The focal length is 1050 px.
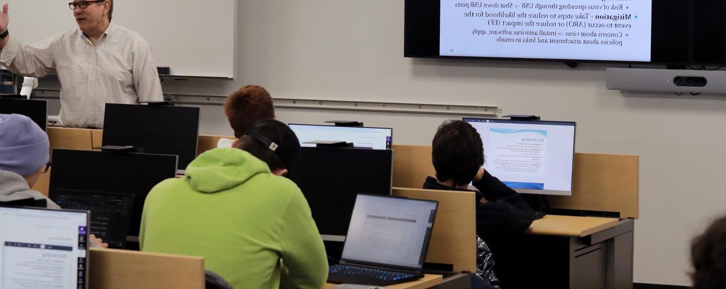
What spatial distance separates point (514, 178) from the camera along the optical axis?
4630mm

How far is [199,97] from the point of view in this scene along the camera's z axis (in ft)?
21.8

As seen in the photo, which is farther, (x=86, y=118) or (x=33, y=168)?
(x=86, y=118)

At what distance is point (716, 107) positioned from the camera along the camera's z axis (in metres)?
5.60

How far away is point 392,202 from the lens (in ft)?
11.0

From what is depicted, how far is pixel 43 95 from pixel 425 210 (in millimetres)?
4412

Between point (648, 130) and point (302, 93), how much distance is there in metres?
2.09

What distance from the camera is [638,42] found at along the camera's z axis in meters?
5.63

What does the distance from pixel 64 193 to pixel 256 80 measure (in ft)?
9.80

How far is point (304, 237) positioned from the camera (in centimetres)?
281

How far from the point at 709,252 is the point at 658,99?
4617 mm

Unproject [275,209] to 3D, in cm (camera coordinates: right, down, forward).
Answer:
(-23, 17, 276)

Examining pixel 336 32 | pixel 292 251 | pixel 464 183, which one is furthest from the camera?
pixel 336 32

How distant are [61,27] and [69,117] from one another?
1.56 meters

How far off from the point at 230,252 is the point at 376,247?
74 cm

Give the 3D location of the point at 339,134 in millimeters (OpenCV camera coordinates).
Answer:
(-98, -45, 4446)

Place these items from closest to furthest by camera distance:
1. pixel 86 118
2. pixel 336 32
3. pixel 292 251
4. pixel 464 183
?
pixel 292 251, pixel 464 183, pixel 86 118, pixel 336 32

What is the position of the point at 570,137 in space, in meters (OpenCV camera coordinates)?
(0.90, -0.03, 4.53)

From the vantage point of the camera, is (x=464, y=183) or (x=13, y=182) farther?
(x=464, y=183)

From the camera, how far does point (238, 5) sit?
6479 millimetres

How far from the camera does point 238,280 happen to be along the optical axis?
8.92 feet

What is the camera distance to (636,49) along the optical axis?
5.65m

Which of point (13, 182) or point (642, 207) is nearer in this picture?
point (13, 182)
